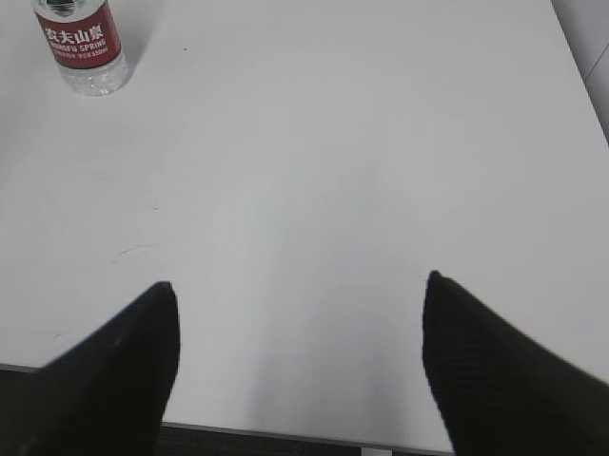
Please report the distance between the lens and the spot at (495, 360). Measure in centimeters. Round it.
Estimated at 8 cm.

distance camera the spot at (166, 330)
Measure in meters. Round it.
About 0.11 m from the camera.

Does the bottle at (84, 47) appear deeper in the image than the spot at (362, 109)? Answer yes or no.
No.

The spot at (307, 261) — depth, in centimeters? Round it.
It's about 37 cm away.

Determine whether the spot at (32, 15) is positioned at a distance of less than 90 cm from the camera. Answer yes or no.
Yes.

